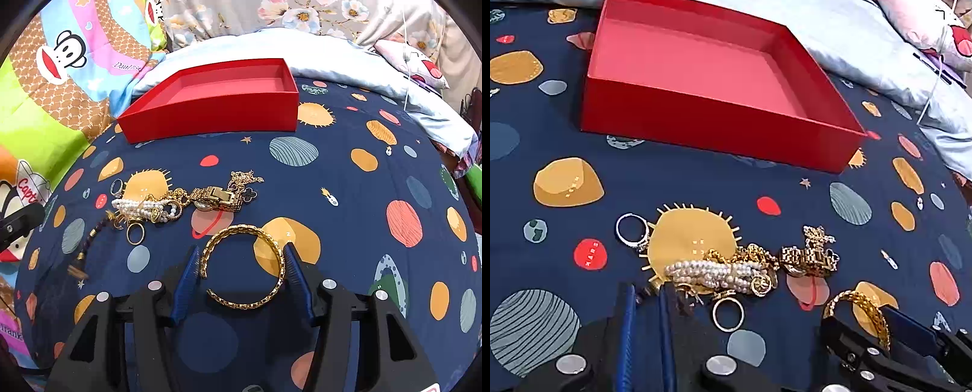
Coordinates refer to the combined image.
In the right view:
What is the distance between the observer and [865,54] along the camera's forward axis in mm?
612

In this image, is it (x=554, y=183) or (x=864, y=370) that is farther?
(x=554, y=183)

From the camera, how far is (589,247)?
199 millimetres

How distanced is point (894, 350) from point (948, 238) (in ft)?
0.640

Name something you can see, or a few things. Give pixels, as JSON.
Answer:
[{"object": "pearl bracelet", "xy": [715, 275]}]

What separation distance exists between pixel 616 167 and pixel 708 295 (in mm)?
108

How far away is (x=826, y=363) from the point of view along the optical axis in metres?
0.213

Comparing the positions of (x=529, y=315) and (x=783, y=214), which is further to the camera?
(x=783, y=214)

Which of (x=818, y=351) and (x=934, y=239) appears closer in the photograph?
(x=818, y=351)

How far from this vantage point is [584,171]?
23.4 centimetres

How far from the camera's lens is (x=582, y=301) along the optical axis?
0.584 feet

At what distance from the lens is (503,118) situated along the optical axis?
24.0cm

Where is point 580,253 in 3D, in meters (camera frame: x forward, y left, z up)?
(0.195, 0.083, -0.033)

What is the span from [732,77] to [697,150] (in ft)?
0.490

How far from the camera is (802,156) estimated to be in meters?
0.319

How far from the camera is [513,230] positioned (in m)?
0.185

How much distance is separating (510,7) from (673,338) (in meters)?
0.472

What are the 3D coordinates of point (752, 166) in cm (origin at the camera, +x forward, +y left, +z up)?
(30.3, -1.8, 2.3)
